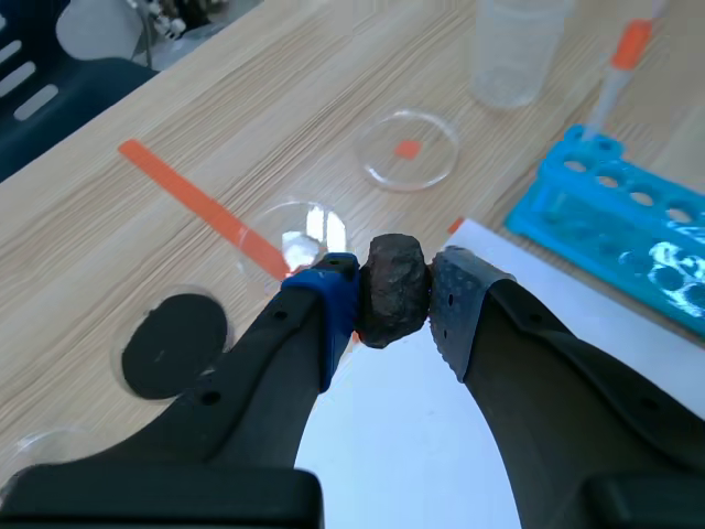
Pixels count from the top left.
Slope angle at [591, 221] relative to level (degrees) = 3
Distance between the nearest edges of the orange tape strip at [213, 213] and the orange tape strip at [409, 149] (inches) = 6
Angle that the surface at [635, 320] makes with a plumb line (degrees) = 90
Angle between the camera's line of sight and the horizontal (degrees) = 59
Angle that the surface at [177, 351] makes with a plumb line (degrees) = 88
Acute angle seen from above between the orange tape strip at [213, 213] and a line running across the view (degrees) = 41
